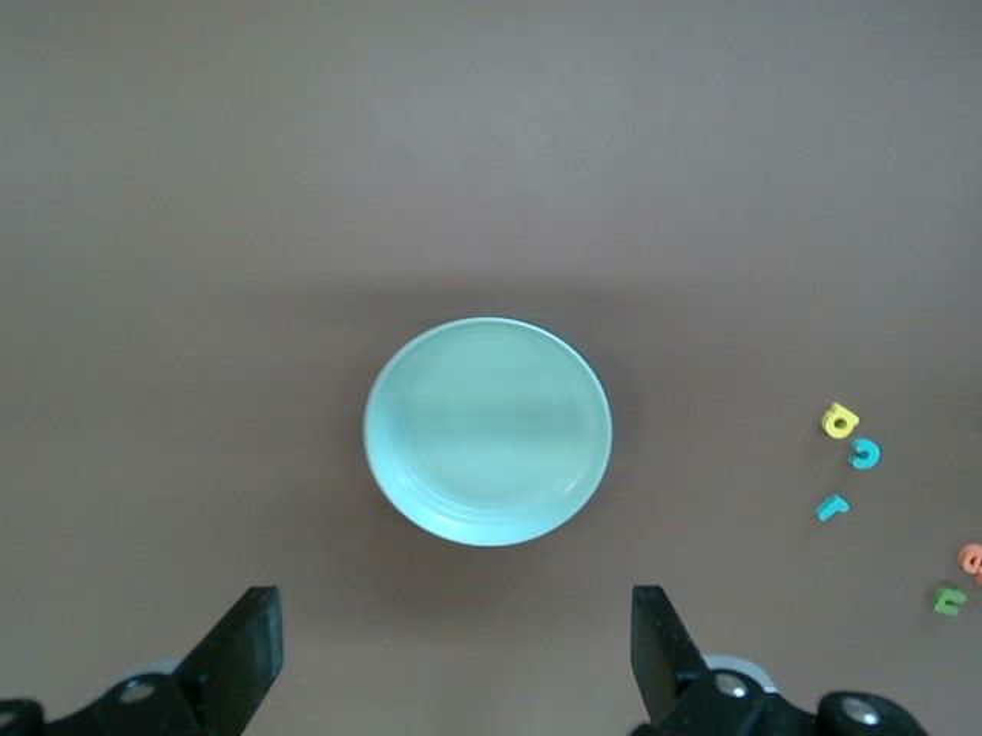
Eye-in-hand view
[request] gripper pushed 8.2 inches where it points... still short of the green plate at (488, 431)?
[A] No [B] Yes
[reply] B
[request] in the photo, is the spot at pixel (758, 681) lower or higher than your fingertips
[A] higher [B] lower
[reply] B
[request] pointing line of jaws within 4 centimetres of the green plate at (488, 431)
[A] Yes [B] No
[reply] A
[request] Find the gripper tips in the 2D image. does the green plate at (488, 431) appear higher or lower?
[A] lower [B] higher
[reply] B
